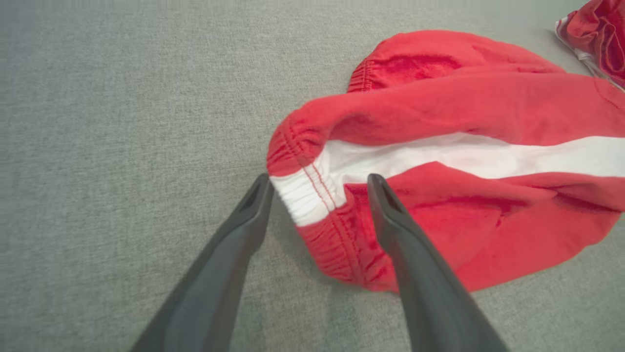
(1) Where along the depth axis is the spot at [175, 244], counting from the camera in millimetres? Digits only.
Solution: 116
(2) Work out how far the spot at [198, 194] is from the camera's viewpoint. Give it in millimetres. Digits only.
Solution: 128
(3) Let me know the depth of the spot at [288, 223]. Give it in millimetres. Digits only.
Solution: 131
